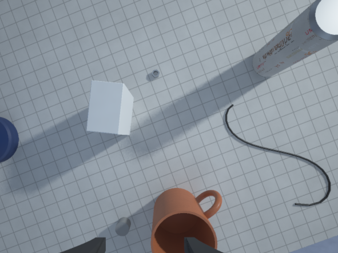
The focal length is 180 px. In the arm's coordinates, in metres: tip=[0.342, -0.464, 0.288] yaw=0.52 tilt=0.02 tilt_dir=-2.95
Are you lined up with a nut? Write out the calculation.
Nut: at (155, 76)
Spot straight below the gripper: (154, 180)
Gap right in the image ≈ 0.005 m
Gap up in the image ≈ 0.193 m
Image right, in the arm's axes = (cos(yaw), sin(yaw)) = (cos(0.52), sin(0.52)) = (0.868, 0.497)
Image up, in the arm's axes = (-sin(yaw), cos(yaw)) = (-0.497, 0.868)
Move = gap right * image right + gap up * image up = 0.005 * (0.868, 0.497) + 0.193 * (-0.497, 0.868) = (-0.092, 0.170) m
Target = tip + move = (0.342, -0.464) + (-0.092, 0.170) = (0.250, -0.294) m
Distance to move = sqrt((-0.092)^2 + 0.170^2) = 0.193 m
Lined up (within 0.02 m)? 0.193 >= 0.02, so no
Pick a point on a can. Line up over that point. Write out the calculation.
Can: at (299, 39)
Spot straight below the gripper: (154, 180)
Gap right in the image ≈ 0.186 m
Gap up in the image ≈ 0.202 m
Image right, in the arm's axes = (cos(yaw), sin(yaw)) = (cos(0.52), sin(0.52)) = (0.868, 0.497)
Image up, in the arm's axes = (-sin(yaw), cos(yaw)) = (-0.497, 0.868)
Move = gap right * image right + gap up * image up = 0.186 * (0.868, 0.497) + 0.202 * (-0.497, 0.868) = (0.061, 0.268) m
Target = tip + move = (0.342, -0.464) + (0.061, 0.268) = (0.403, -0.196) m
Distance to move = sqrt(0.061^2 + 0.268^2) = 0.275 m
Already lined up (within 0.02 m)? 0.275 >= 0.02, so no
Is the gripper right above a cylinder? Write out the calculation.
Cylinder: at (123, 226)
Spot straight below the gripper: (154, 180)
Gap right in the image ≈ -0.054 m
Gap up in the image ≈ -0.078 m
Image right, in the arm's axes = (cos(yaw), sin(yaw)) = (cos(0.52), sin(0.52)) = (0.868, 0.497)
Image up, in the arm's axes = (-sin(yaw), cos(yaw)) = (-0.497, 0.868)
Move = gap right * image right + gap up * image up = -0.054 * (0.868, 0.497) + (-0.078) * (-0.497, 0.868) = (-0.008, -0.095) m
Target = tip + move = (0.342, -0.464) + (-0.008, -0.095) = (0.334, -0.559) m
Distance to move = sqrt((-0.008)^2 + (-0.095)^2) = 0.095 m
Lined up (within 0.02 m)? 0.095 >= 0.02, so no
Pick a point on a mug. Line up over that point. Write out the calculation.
Mug: at (181, 225)
Spot straight below the gripper: (154, 180)
Gap right in the image ≈ 0.050 m
Gap up in the image ≈ -0.084 m
Image right, in the arm's axes = (cos(yaw), sin(yaw)) = (cos(0.52), sin(0.52)) = (0.868, 0.497)
Image up, in the arm's axes = (-sin(yaw), cos(yaw)) = (-0.497, 0.868)
Move = gap right * image right + gap up * image up = 0.050 * (0.868, 0.497) + (-0.084) * (-0.497, 0.868) = (0.085, -0.048) m
Target = tip + move = (0.342, -0.464) + (0.085, -0.048) = (0.427, -0.512) m
Distance to move = sqrt(0.085^2 + (-0.048)^2) = 0.098 m
Already lined up (within 0.02 m)? 0.098 >= 0.02, so no
